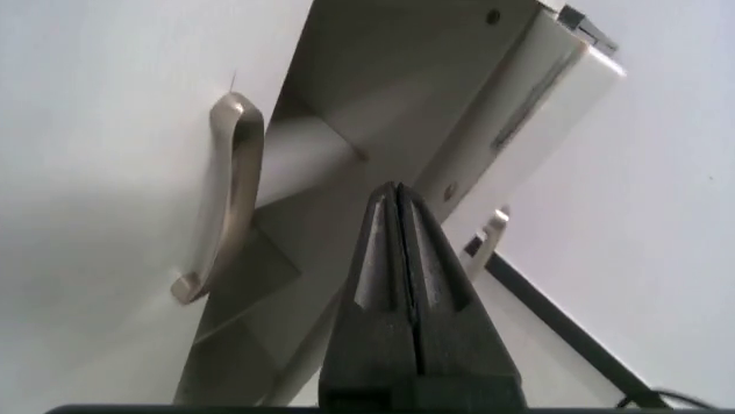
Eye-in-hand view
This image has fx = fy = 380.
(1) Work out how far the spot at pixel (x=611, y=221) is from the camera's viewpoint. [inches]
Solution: Around 43.9 inches.
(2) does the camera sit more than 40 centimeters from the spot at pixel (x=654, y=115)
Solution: Yes.
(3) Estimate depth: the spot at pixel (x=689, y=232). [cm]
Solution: Estimated at 102.5 centimeters.
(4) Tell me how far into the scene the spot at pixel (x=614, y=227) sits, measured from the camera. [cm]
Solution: That's 112.0 centimeters.
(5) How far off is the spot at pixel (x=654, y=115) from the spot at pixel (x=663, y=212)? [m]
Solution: Around 0.290 meters.
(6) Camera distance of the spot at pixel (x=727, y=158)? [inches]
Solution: Approximately 36.1 inches.
